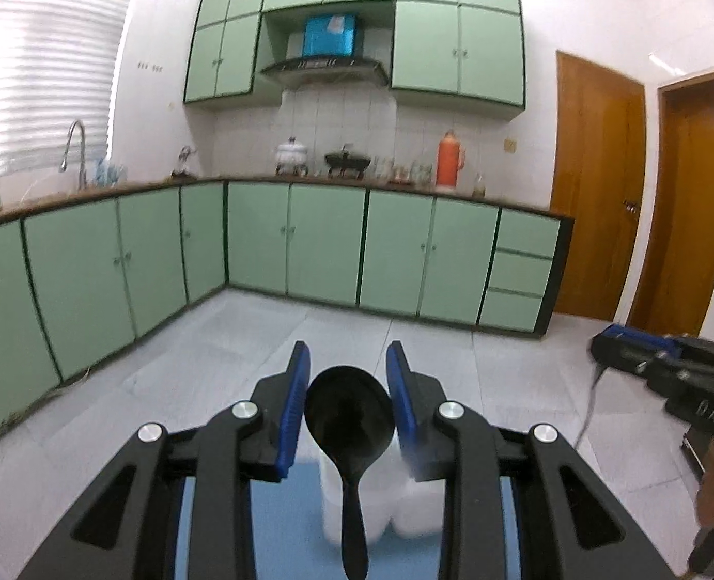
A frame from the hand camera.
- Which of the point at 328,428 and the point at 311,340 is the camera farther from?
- the point at 311,340
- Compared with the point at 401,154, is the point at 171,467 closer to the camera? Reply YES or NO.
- YES
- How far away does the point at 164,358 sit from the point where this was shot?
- 4.1 feet
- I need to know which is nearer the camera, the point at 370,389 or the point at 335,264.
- the point at 370,389
